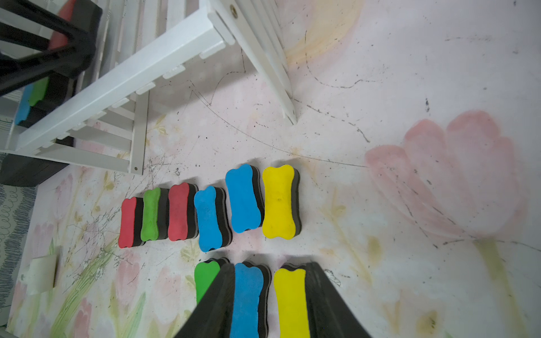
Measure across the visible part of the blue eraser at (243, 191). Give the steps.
Actual size ≈ 6.9 cm
Endpoints: (240, 166), (249, 229)
Size in the image = √((249 - 240)² + (229 - 166)²) = 64 px
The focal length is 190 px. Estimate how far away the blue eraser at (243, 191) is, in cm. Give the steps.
Distance from the camera = focal length × actual size / size in the image = 190 × 6.9 / 64 = 20.5 cm
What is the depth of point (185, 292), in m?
0.249
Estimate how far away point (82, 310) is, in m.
0.332
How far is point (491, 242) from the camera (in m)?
0.142
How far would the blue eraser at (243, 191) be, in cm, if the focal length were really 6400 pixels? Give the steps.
Distance from the camera = focal length × actual size / size in the image = 6400 × 6.9 / 64 = 690.0 cm
